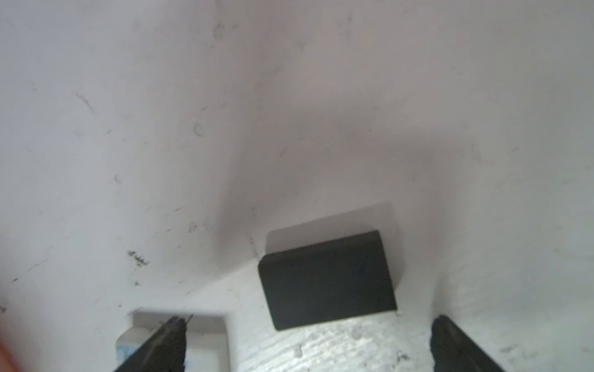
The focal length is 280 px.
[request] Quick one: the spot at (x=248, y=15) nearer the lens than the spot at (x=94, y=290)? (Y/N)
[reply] Y.
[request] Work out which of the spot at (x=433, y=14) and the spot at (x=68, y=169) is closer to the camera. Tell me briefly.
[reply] The spot at (x=433, y=14), I think.
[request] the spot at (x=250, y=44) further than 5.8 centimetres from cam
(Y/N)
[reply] Y.
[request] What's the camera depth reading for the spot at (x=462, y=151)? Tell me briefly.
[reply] Estimated at 9.1 centimetres.
